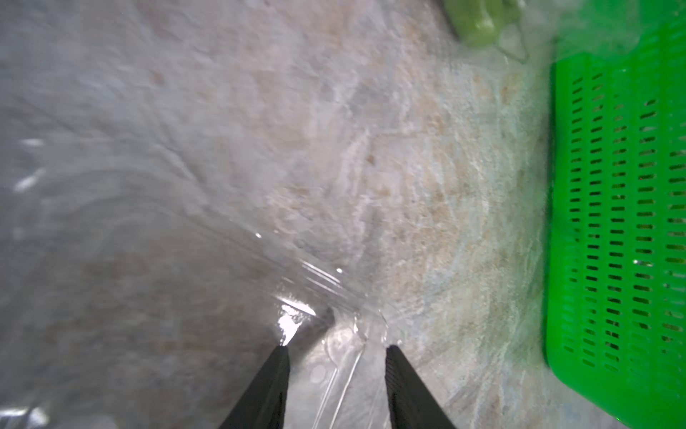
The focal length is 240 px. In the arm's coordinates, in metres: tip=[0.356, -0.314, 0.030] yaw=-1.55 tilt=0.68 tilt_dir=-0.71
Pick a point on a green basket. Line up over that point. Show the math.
Green basket: pixel (615, 350)
Going straight down, the gripper lands at: (323, 339)
Error right in the image ~ 0.201 m
Error up in the image ~ -0.035 m
Image right, in the arm's axes = (cos(yaw), sin(yaw)) = (cos(-1.55), sin(-1.55)) = (0.021, -1.000)
Image up, in the arm's axes = (-sin(yaw), cos(yaw)) = (1.000, 0.021)
Move = error right * image right + error up * image up = 0.201 * (0.021, -1.000) + (-0.035) * (1.000, 0.021) = (-0.031, -0.202) m
Target = tip + move = (0.356, -0.314) + (-0.031, -0.202) = (0.325, -0.516) m
Length of the move = sqrt((-0.031)**2 + (-0.202)**2) = 0.204 m
Already lined up (within 0.02 m)? 0.204 >= 0.02, so no
